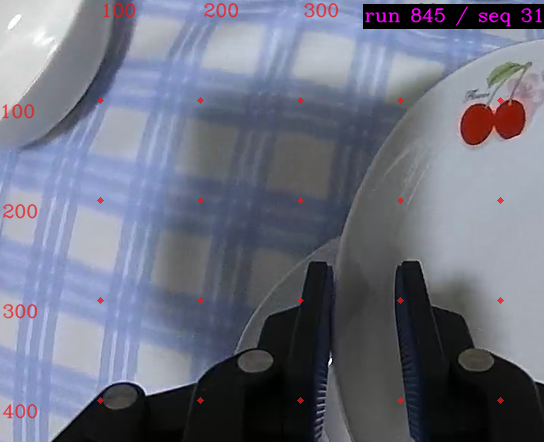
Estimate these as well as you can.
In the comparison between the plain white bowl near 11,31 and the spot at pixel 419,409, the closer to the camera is the spot at pixel 419,409.
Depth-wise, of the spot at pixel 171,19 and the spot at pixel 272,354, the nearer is the spot at pixel 272,354.
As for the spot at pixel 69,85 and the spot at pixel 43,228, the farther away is the spot at pixel 43,228.
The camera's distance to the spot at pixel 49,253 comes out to 22.1 cm.
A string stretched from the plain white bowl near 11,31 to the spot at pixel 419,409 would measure 29.9 cm.
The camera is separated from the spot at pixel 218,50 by 22.9 cm.
